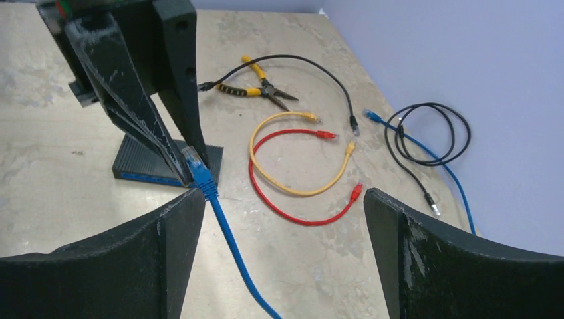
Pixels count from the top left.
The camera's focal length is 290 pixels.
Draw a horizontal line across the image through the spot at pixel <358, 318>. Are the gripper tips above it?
Yes.
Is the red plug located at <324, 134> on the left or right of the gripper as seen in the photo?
Right.
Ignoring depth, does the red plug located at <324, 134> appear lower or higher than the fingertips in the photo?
Higher.
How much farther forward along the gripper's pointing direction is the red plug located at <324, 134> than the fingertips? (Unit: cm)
32.7 centimetres.
